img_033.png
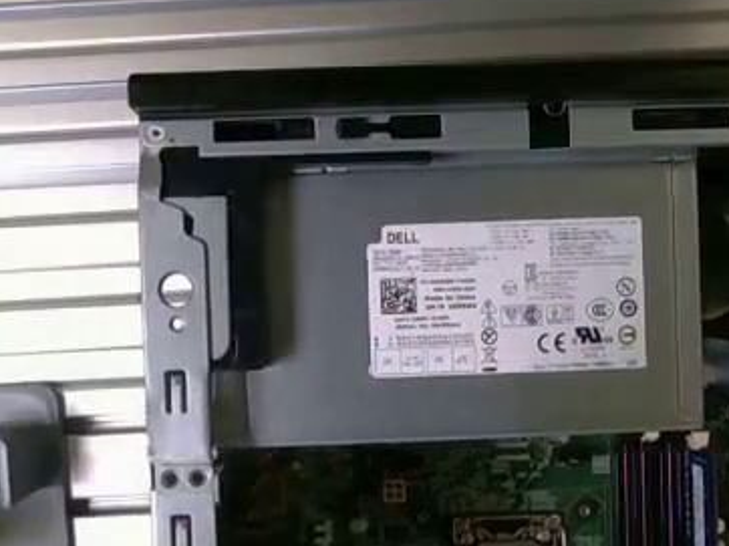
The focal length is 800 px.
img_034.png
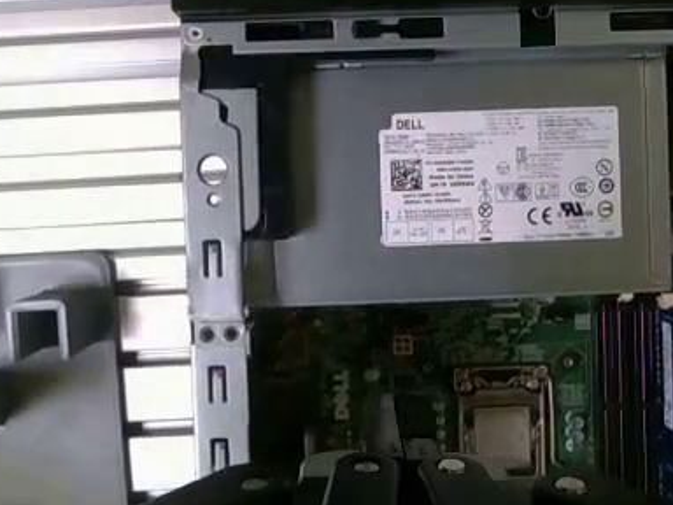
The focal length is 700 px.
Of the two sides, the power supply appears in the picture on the right.
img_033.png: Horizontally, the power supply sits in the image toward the right.
